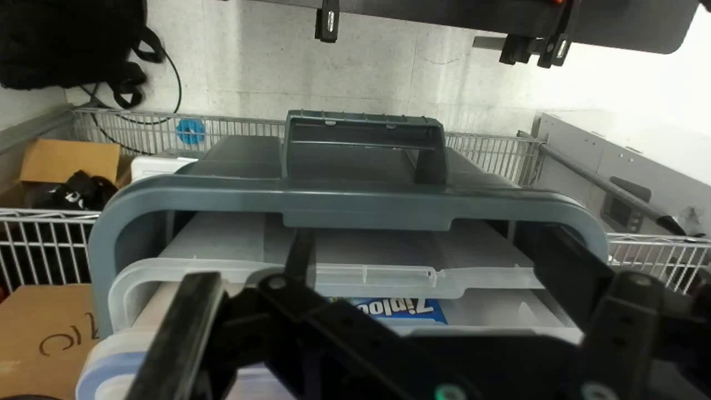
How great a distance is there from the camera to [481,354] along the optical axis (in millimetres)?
89

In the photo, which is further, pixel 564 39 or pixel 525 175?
pixel 525 175

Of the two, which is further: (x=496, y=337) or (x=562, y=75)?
(x=562, y=75)

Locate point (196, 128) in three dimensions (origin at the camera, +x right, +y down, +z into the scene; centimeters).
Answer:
(-46.5, -21.1, 120.0)

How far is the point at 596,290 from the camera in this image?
125 mm

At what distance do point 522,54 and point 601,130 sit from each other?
68.4cm

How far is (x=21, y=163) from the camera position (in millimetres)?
925

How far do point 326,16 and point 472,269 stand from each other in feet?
0.95

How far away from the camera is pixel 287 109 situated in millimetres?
1216

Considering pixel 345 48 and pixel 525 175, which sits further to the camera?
pixel 525 175

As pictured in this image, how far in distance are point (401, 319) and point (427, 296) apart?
3.4 cm

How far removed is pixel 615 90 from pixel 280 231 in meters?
1.30

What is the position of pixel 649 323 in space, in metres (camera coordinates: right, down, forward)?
(0.065, 0.027, 0.090)

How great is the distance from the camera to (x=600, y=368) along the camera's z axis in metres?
0.07

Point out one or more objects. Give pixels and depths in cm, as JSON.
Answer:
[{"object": "gray bin", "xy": [367, 204], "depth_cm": 29.9}]

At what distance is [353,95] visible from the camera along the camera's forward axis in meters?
1.22

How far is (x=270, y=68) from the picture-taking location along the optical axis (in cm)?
116.1

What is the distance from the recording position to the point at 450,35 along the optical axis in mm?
1175
